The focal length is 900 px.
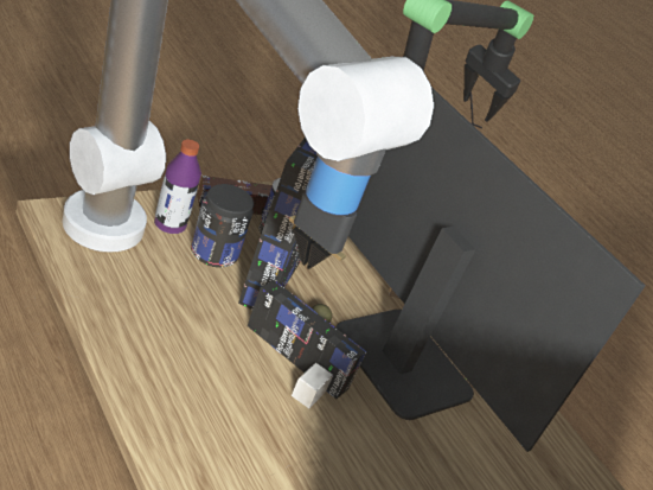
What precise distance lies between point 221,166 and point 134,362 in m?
1.656

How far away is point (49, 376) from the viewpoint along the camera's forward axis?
206.1 cm

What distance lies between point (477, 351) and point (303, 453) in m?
0.304

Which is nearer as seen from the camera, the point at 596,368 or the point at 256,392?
the point at 256,392

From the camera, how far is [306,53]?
1.039m

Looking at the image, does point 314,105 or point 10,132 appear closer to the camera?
point 314,105

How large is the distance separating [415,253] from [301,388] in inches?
11.33

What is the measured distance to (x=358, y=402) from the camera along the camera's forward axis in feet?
4.659

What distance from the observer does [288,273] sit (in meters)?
1.536

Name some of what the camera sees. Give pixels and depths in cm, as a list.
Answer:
- jar (222, 226): 150.3 cm
- bottle (179, 190): 154.2 cm
- box (305, 336): 140.2 cm
- monitor (480, 282): 134.6 cm

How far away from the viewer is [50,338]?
2.149 m

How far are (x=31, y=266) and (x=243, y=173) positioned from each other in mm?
850

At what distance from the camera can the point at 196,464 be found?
1233 mm

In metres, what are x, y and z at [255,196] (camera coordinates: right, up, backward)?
(-0.135, 0.092, -1.693)

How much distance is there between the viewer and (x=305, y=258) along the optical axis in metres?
1.174

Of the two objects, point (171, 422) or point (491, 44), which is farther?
point (491, 44)

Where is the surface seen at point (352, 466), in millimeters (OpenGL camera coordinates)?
(38, -324, -1316)

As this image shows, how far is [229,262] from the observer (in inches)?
61.57
